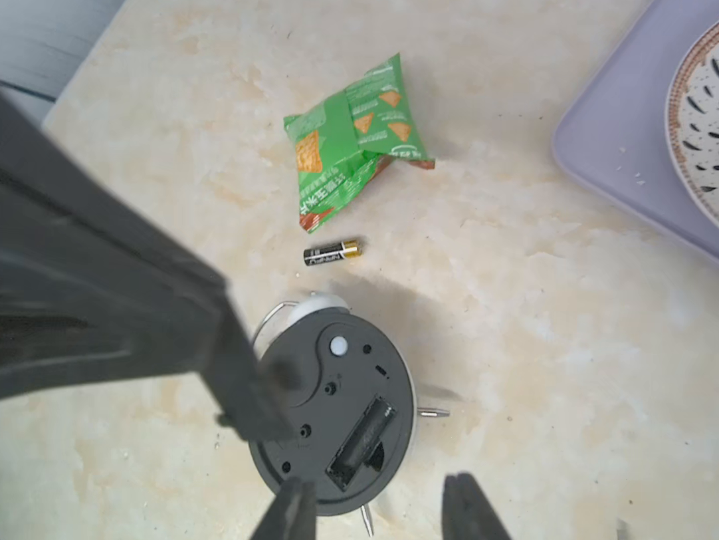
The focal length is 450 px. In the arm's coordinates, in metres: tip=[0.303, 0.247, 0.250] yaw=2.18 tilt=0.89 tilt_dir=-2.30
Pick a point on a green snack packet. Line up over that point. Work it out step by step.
Green snack packet: pixel (355, 131)
Going straight down, the gripper lands at: (479, 444)
Gap right in the image ~ -0.073 m
Gap up in the image ~ 0.207 m
Image right, in the arm's axes = (cos(yaw), sin(yaw)) = (cos(2.18), sin(2.18)) = (-0.572, 0.820)
Image up, in the arm's axes = (-sin(yaw), cos(yaw)) = (-0.820, -0.572)
Move = gap right * image right + gap up * image up = -0.073 * (-0.572, 0.820) + 0.207 * (-0.820, -0.572) = (-0.128, -0.178) m
Target = tip + move = (0.303, 0.247) + (-0.128, -0.178) = (0.175, 0.069) m
Length of the move = sqrt((-0.128)**2 + (-0.178)**2) = 0.219 m
Lined up already (within 0.02 m)? 0.219 >= 0.02, so no
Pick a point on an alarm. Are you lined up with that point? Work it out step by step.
Alarm: pixel (333, 407)
Going straight down, the gripper lands at: (479, 444)
Gap right in the image ~ -0.086 m
Gap up in the image ~ 0.021 m
Image right, in the arm's axes = (cos(yaw), sin(yaw)) = (cos(2.18), sin(2.18)) = (-0.572, 0.820)
Image up, in the arm's axes = (-sin(yaw), cos(yaw)) = (-0.820, -0.572)
Move = gap right * image right + gap up * image up = -0.086 * (-0.572, 0.820) + 0.021 * (-0.820, -0.572) = (0.032, -0.083) m
Target = tip + move = (0.303, 0.247) + (0.032, -0.083) = (0.335, 0.164) m
Length of the move = sqrt(0.032**2 + (-0.083)**2) = 0.089 m
Lined up (within 0.02 m)? 0.089 >= 0.02, so no
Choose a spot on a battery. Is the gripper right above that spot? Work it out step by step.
Battery: pixel (333, 253)
Going straight down, the gripper lands at: (479, 444)
Gap right in the image ~ -0.109 m
Gap up in the image ~ 0.134 m
Image right, in the arm's axes = (cos(yaw), sin(yaw)) = (cos(2.18), sin(2.18)) = (-0.572, 0.820)
Image up, in the arm's axes = (-sin(yaw), cos(yaw)) = (-0.820, -0.572)
Move = gap right * image right + gap up * image up = -0.109 * (-0.572, 0.820) + 0.134 * (-0.820, -0.572) = (-0.048, -0.166) m
Target = tip + move = (0.303, 0.247) + (-0.048, -0.166) = (0.255, 0.081) m
Length of the move = sqrt((-0.048)**2 + (-0.166)**2) = 0.173 m
Lined up (within 0.02 m)? 0.173 >= 0.02, so no
